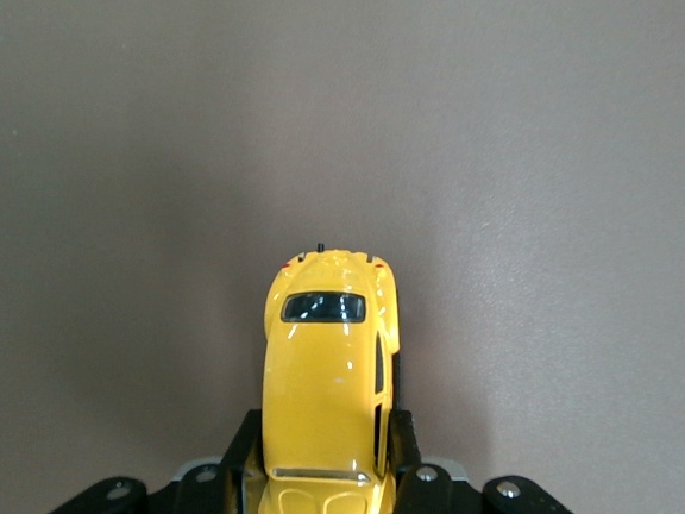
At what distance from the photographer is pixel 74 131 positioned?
0.192 m

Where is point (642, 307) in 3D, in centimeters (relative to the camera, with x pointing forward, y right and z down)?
(15.9, 10.7, 1.8)

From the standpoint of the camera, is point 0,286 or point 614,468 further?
point 0,286

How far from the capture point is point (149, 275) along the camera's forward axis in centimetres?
18.3

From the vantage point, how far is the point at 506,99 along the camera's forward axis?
0.171 meters

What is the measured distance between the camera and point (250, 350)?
0.176 m

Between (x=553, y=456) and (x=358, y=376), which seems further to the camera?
(x=553, y=456)

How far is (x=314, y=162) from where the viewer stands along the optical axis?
178 millimetres

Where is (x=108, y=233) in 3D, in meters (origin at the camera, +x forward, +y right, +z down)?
(0.187, -0.093, -0.009)

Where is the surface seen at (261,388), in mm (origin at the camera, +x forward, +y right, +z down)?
(174, -31, 50)

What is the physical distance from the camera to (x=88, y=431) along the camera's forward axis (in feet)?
0.597

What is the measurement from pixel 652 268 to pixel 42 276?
9.22 inches

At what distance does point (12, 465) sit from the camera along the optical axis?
0.185 metres

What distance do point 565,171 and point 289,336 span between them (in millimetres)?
115

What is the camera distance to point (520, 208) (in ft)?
0.548

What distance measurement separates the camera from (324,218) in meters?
0.176

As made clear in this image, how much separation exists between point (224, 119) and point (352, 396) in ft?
0.387

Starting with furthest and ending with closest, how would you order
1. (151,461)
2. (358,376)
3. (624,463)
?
(151,461)
(624,463)
(358,376)

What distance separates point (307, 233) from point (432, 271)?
49 mm

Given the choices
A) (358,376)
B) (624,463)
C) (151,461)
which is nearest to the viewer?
(358,376)

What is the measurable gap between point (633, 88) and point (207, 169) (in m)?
0.163

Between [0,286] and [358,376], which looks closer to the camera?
[358,376]

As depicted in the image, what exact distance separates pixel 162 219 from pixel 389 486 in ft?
0.422
